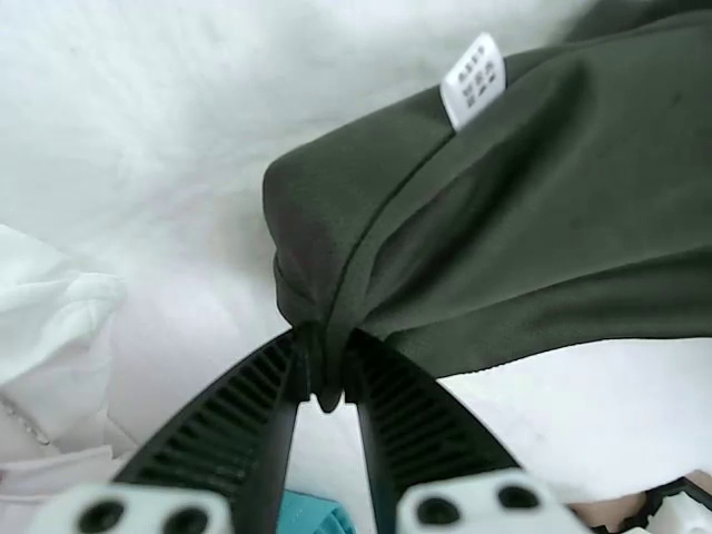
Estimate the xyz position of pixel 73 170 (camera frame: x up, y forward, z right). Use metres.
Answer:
(0.030, 0.154, -0.086)

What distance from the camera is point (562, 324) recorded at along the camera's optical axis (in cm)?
17.8

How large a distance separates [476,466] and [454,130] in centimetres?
9.0

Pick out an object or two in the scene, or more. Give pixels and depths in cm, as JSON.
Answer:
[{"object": "dark shirt", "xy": [534, 223], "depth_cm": 15.4}, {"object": "small white tag", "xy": [473, 81], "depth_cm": 13.3}]

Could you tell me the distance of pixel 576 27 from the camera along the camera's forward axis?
5.58 inches

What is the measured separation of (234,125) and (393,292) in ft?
0.23

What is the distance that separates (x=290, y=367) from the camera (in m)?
0.11

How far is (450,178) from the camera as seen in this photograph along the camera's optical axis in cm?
14.2

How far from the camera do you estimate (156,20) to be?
0.14m

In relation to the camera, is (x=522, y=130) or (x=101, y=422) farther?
(x=101, y=422)

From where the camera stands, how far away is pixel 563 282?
17.0 cm

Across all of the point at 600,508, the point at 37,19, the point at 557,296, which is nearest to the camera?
the point at 37,19

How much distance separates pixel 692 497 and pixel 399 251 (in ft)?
0.69

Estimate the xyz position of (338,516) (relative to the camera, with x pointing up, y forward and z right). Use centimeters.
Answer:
(-11.2, 22.8, -0.8)

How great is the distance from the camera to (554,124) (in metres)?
0.14

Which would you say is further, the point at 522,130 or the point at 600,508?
the point at 600,508

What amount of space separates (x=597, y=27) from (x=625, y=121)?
0.03m

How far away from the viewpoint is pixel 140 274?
0.17 m
